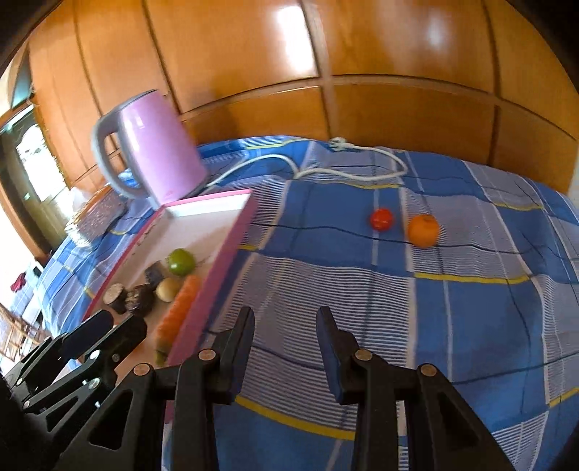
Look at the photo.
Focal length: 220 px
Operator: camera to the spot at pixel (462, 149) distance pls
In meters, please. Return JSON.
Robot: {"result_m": 0.329}
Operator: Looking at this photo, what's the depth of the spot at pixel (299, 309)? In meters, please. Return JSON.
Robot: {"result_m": 0.196}
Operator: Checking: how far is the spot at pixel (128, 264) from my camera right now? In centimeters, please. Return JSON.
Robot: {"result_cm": 28.1}
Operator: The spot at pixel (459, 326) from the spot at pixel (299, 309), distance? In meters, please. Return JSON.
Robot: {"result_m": 0.152}
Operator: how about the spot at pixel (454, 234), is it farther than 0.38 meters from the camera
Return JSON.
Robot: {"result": false}
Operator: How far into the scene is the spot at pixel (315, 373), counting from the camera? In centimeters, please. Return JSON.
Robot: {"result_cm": 15.1}
